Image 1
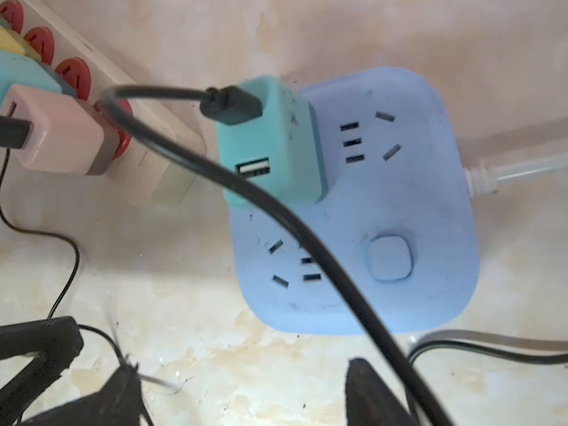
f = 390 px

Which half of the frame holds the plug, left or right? Left
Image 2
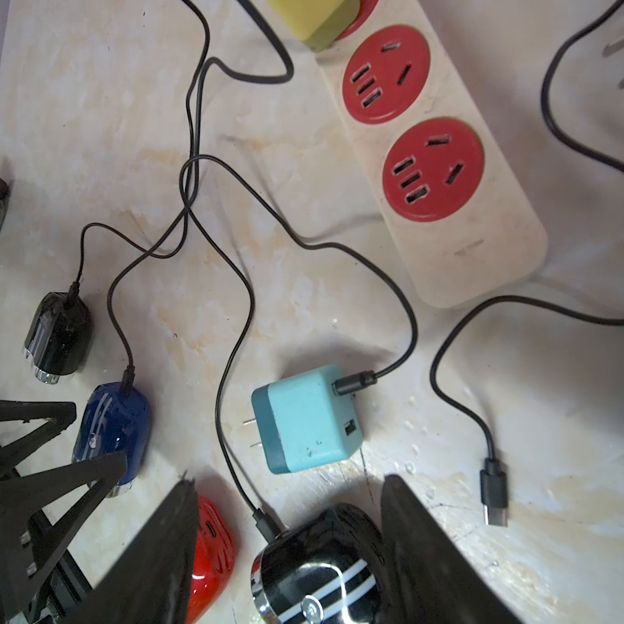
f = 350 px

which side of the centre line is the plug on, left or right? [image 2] Right
